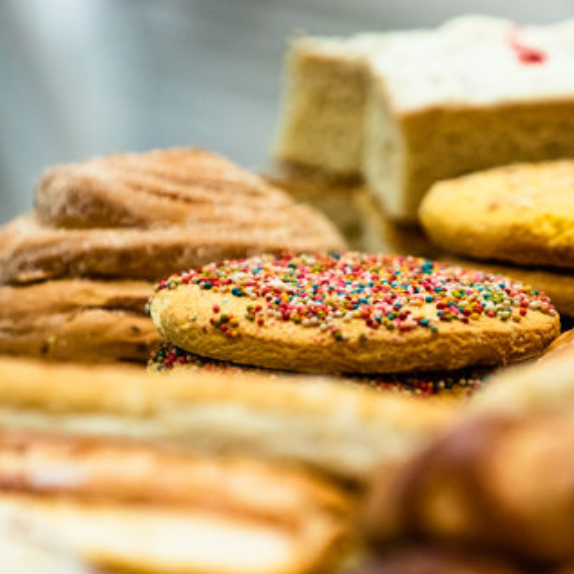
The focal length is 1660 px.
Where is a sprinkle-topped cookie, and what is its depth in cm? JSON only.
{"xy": [353, 312], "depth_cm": 35.8}
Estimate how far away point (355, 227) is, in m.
0.57
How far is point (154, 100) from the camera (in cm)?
63.5
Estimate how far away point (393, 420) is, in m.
0.28
